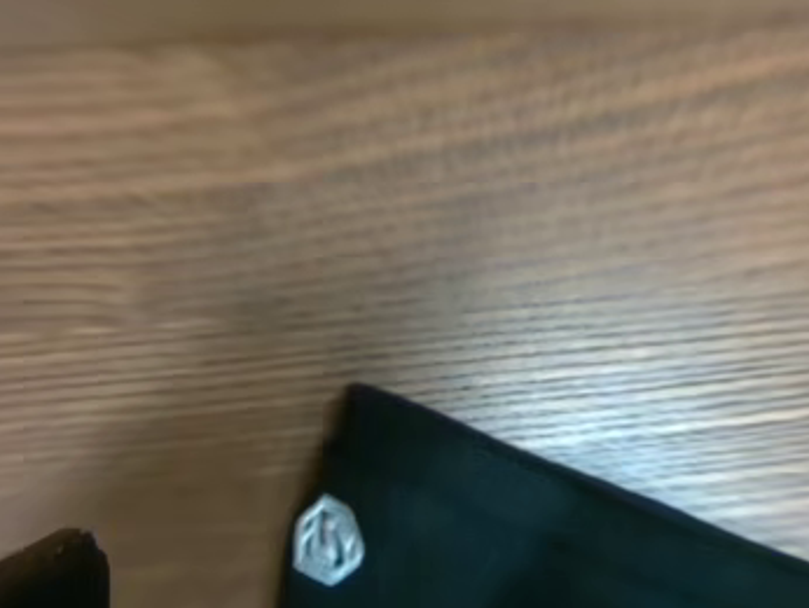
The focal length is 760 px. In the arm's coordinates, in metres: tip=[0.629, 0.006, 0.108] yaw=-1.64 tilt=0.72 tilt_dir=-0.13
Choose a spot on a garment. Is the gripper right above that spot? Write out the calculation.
Garment: pixel (548, 604)
Where the gripper would land: (451, 543)
Gap right in the image ≈ 0.024 m
Gap up in the image ≈ -0.014 m
Image right, in the arm's axes = (cos(yaw), sin(yaw)) = (cos(-1.64), sin(-1.64)) = (-0.069, -0.998)
Image up, in the arm's axes = (-sin(yaw), cos(yaw)) = (0.998, -0.069)
Move = gap right * image right + gap up * image up = 0.024 * (-0.069, -0.998) + (-0.014) * (0.998, -0.069) = (-0.016, -0.023) m
New position = tip + move = (0.629, 0.006) + (-0.016, -0.023) = (0.613, -0.017) m
Length of the move = sqrt((-0.016)^2 + (-0.023)^2) = 0.028 m
Lined up (within 0.02 m)? 0.028 >= 0.02, so no
